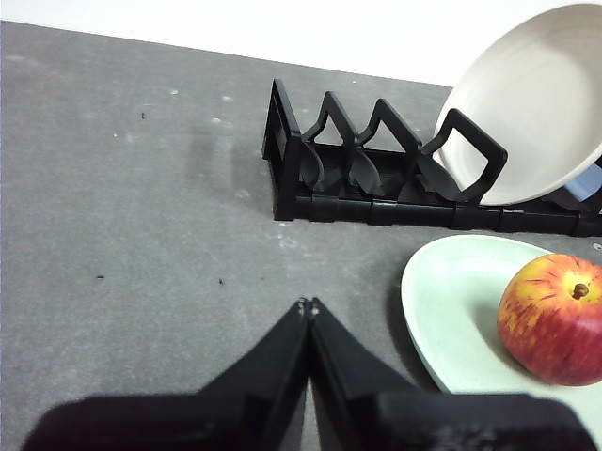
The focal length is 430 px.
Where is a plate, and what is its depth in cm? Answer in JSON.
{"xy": [531, 91], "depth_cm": 42.0}
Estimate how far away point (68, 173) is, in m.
0.339
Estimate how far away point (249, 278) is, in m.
0.288
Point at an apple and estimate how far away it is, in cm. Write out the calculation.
Pixel: (550, 305)
Endpoints: (549, 255), (549, 381)
Span in the image = 381 - 255 = 126 px
Real span ≈ 7.4 cm
Distance from the camera = focal length · real span / span in the image = 430 · 7.4 / 126 = 25.3 cm
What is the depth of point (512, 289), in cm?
26.0
